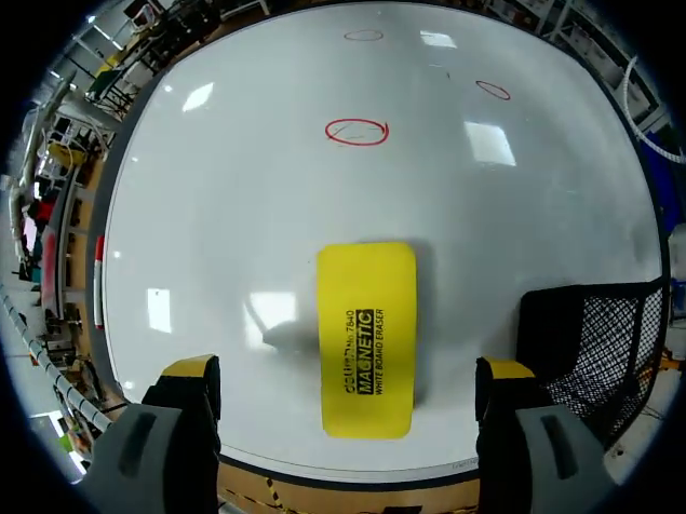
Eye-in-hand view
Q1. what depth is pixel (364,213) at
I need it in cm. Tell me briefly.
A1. Around 13.9 centimetres.

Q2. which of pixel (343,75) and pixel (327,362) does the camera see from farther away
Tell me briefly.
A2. That's pixel (343,75).

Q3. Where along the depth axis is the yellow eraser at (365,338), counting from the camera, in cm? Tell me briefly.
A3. Its depth is about 10.5 centimetres.

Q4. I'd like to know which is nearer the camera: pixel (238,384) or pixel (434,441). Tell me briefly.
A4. It looks like pixel (434,441) is nearer.

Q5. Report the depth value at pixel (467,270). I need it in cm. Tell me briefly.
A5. The depth is 12.6 centimetres.

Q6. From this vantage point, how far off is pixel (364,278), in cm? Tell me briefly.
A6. Somewhere near 10.9 centimetres.

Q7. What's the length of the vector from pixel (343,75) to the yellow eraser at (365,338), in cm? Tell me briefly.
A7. ~21.1 centimetres

